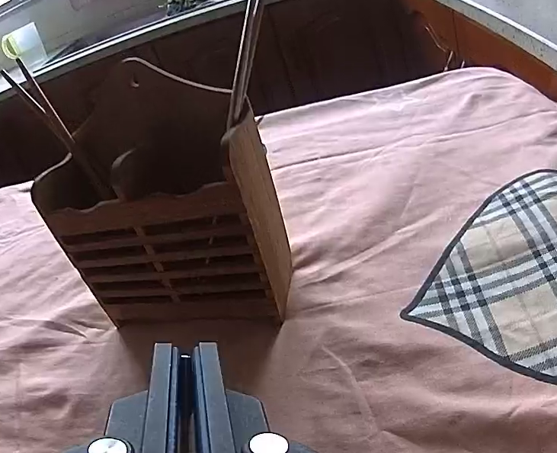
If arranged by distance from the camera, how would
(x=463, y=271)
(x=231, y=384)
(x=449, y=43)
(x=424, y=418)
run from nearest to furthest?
1. (x=424, y=418)
2. (x=231, y=384)
3. (x=463, y=271)
4. (x=449, y=43)

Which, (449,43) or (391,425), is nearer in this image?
(391,425)

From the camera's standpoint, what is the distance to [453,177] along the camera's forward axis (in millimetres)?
403

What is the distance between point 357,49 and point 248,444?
1.344 metres

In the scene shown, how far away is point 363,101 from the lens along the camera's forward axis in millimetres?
572

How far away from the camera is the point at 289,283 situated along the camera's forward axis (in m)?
0.354

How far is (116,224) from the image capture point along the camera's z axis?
0.288m

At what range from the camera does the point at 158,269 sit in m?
0.309

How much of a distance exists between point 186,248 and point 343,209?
16.2 centimetres

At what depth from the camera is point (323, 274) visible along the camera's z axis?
1.155 feet

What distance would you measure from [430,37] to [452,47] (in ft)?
0.465

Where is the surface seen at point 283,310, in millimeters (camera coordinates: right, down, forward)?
(4, 59, 328)

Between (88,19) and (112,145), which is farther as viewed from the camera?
(88,19)

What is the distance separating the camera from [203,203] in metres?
0.268

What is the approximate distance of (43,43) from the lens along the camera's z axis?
1.711 meters

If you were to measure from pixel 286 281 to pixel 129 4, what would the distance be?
169.4 centimetres

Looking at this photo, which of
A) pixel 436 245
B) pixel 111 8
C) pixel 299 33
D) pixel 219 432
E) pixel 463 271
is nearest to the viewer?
pixel 219 432

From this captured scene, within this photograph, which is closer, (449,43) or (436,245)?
(436,245)

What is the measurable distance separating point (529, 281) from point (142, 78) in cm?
29.5

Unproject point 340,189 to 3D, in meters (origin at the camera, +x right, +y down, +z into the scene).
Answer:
(0.058, -0.034, 0.432)

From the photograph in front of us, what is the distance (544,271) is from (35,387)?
382 millimetres

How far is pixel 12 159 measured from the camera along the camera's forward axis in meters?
1.454

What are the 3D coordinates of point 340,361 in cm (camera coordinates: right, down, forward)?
(4.1, 8.3, 28.5)
